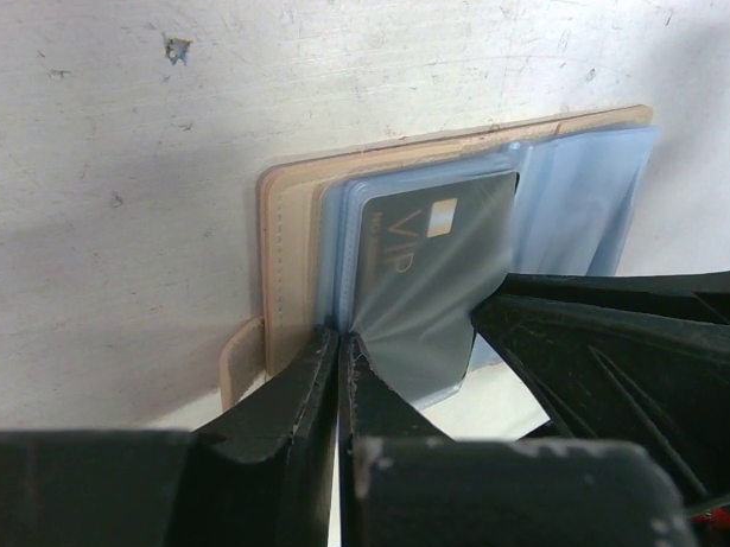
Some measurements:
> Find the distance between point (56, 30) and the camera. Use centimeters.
8.2 centimeters
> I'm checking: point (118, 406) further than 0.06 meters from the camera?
Yes
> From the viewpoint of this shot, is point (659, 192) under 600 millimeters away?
Yes
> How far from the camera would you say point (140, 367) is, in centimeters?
12.4 centimeters
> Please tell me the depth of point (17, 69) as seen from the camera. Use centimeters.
8.2 centimeters
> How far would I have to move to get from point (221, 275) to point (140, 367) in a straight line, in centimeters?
3.0 centimeters
